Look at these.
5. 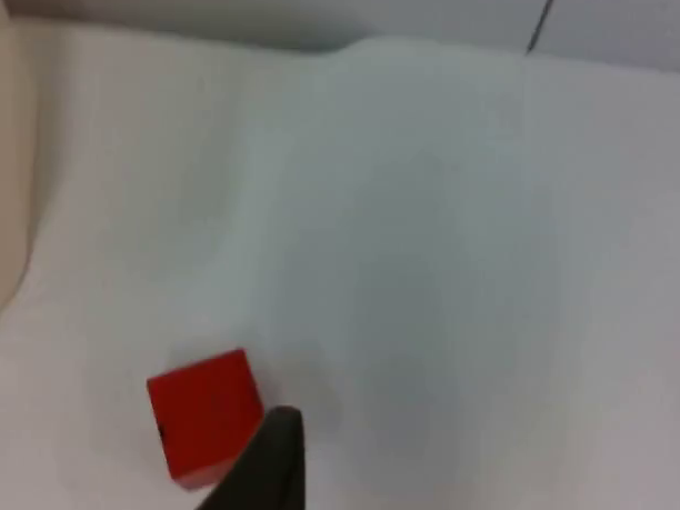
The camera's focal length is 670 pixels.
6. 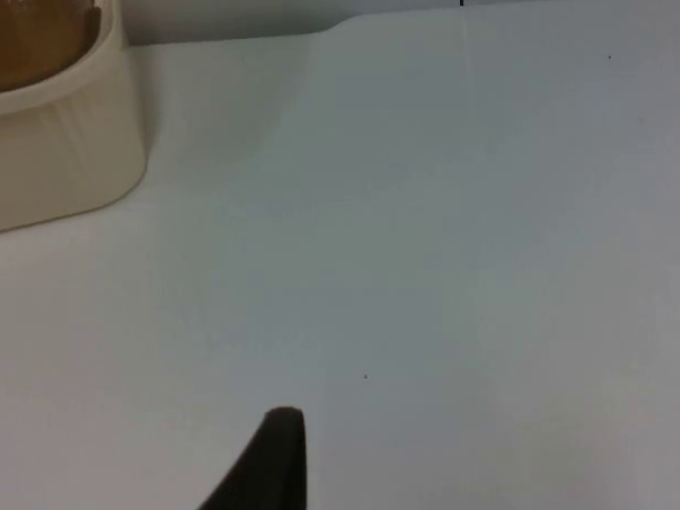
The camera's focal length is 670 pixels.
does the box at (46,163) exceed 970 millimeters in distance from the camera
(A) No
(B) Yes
A
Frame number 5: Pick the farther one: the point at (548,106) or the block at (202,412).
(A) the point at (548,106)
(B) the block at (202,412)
A
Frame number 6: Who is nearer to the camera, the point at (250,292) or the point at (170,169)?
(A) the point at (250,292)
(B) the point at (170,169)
A
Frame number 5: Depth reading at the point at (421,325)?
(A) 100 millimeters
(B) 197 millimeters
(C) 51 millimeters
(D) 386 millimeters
D
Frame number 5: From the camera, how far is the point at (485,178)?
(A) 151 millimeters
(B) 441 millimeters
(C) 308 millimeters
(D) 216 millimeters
B
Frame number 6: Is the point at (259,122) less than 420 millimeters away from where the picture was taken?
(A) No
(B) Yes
A
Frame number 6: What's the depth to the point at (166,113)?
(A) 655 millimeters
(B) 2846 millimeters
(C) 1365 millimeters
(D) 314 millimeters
A
